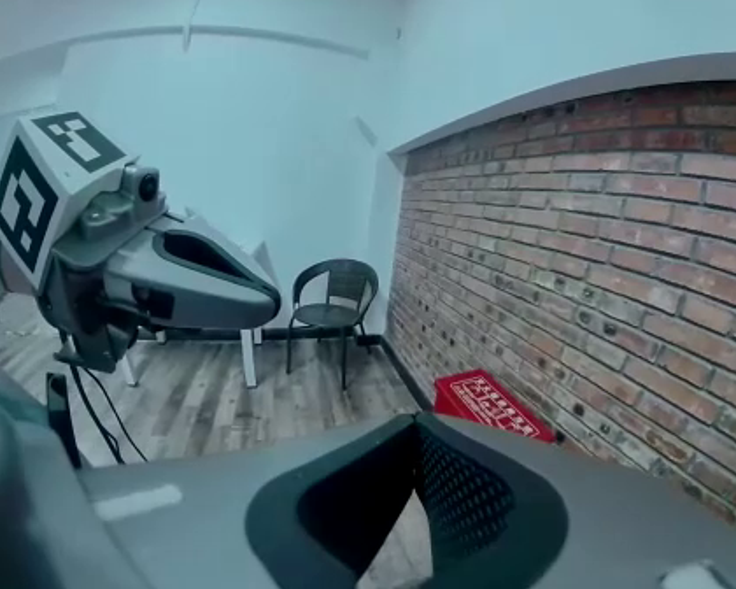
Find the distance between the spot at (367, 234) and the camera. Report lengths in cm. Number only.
183.4
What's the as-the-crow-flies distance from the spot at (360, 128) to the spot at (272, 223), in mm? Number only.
860
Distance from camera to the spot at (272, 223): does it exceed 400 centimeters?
no
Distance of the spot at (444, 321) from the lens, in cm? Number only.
122.2
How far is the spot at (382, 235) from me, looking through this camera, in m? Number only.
1.817
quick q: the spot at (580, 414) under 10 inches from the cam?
no
